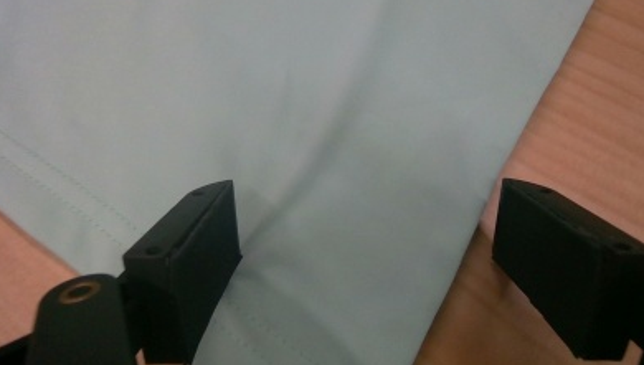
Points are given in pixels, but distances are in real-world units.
(1) Say how far the point at x=512, y=321 is from the point at x=25, y=55.
Solution: My estimate is 200 millimetres.
(2) So how far away from us is the point at x=299, y=245 in this picture?
Solution: Its depth is about 117 millimetres.
(3) Checking: how far is the point at x=626, y=246 from my camera right now?
Solution: It's 61 millimetres away.
(4) Farther one, the point at x=157, y=189 or the point at x=512, y=321?
Solution: The point at x=157, y=189 is the farther one.
(5) For the point at x=25, y=55 and the point at x=372, y=220, whose distance to the camera is larger?
Solution: The point at x=25, y=55 is farther.
(6) What's the depth of the point at x=608, y=129 in this frame?
Solution: Its depth is about 115 millimetres.
